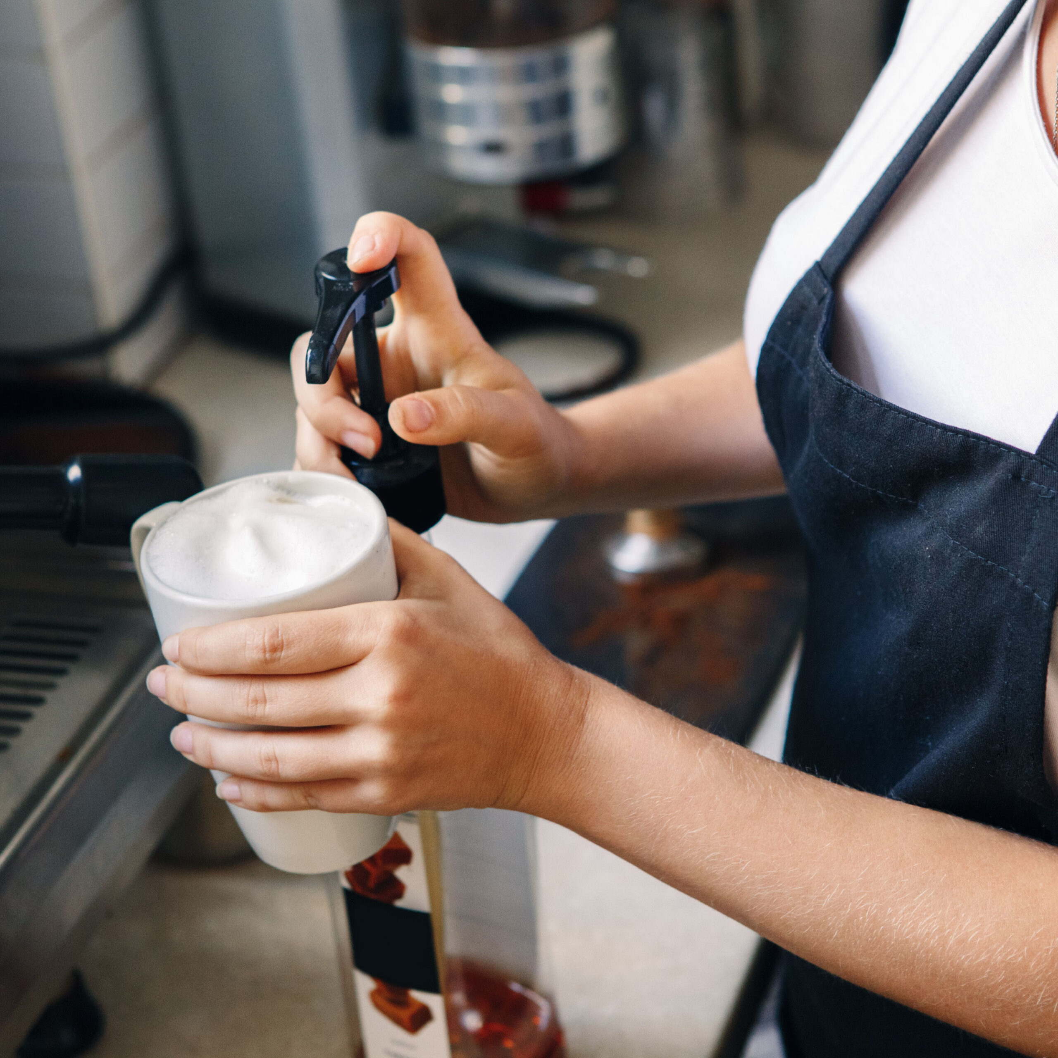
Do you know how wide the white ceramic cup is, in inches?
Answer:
My estimate is 3.4 inches.
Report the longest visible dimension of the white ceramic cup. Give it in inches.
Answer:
It's 5.7 inches long.
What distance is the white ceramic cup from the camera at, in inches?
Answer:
Estimated at 24.9 inches.
